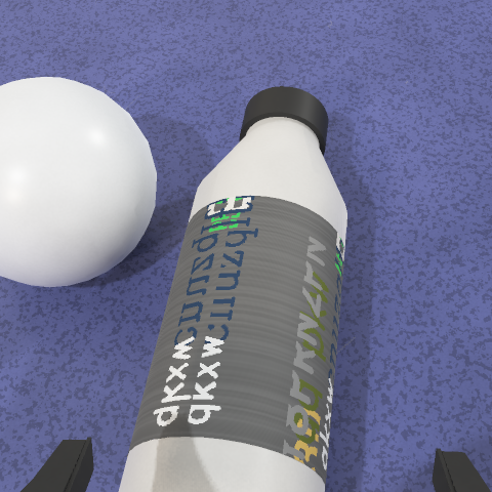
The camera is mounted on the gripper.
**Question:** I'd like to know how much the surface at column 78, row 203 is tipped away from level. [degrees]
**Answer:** about 63°

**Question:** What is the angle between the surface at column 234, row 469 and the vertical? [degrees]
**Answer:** about 78°

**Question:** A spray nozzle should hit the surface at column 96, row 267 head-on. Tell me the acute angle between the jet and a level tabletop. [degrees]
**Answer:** about 18°

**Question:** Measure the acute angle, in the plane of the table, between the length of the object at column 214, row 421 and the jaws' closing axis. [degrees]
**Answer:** about 84°

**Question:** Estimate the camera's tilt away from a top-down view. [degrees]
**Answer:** about 38°

